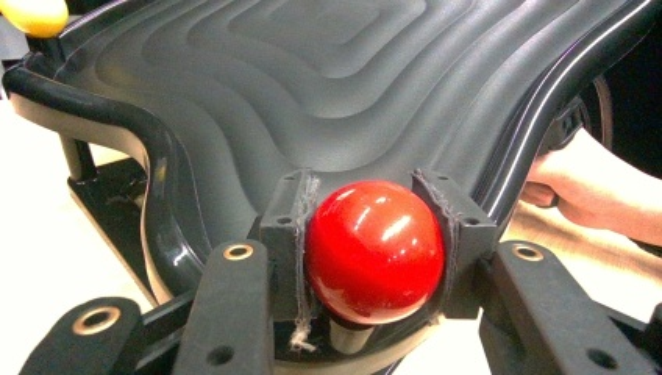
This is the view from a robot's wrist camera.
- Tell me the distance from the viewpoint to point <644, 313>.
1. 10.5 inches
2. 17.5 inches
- 1
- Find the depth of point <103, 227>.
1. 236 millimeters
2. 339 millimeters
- 1
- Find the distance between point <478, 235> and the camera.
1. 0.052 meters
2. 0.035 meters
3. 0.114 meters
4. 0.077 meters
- 4
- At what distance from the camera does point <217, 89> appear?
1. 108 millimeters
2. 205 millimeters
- 2
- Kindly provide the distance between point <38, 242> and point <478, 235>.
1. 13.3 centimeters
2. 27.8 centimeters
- 2
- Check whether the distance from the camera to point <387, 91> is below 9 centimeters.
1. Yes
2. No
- 2
